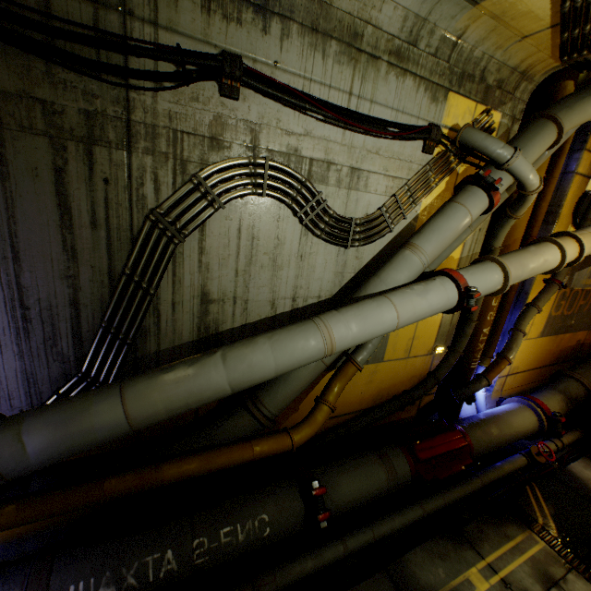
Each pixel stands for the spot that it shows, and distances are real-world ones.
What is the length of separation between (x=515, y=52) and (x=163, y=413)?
21.6ft

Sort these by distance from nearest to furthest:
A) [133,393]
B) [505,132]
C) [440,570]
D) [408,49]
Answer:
[133,393], [408,49], [440,570], [505,132]

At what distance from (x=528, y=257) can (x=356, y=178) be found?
2.97 m

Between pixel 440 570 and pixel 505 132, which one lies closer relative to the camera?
pixel 440 570

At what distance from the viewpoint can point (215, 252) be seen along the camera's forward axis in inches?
143

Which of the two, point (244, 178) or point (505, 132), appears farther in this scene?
point (505, 132)

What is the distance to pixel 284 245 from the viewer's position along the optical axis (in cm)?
398

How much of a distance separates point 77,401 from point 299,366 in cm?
204

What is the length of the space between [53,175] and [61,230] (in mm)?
500

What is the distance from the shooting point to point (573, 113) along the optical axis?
4.45 meters

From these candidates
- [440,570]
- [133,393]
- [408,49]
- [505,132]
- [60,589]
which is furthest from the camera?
[505,132]

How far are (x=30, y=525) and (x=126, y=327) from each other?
2.91m

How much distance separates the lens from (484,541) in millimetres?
4605

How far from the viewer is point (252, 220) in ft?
12.1

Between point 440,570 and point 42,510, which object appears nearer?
point 42,510

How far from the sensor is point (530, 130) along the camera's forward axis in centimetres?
449

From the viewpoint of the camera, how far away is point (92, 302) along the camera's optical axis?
127 inches

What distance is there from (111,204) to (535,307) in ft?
27.5

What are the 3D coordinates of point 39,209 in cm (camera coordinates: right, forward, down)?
(-242, 279, -81)

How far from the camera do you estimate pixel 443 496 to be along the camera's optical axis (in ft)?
16.2

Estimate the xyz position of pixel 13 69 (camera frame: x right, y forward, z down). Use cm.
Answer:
(-232, 243, -186)

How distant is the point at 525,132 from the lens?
4.51 m

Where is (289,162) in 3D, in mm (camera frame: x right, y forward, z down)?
(-74, 3654, -1639)
